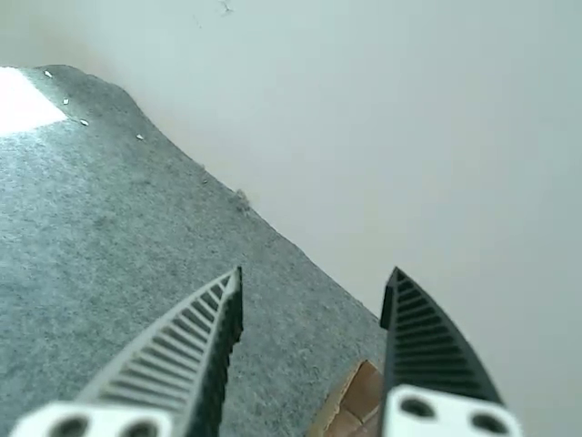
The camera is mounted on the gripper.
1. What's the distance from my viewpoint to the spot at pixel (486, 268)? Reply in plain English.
I'd estimate 51.0 cm.
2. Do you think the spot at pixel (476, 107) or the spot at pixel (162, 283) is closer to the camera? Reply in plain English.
The spot at pixel (162, 283), it seems.
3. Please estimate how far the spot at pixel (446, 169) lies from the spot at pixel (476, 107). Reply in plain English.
About 7.6 cm.
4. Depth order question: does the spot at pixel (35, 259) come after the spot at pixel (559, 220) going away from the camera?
no
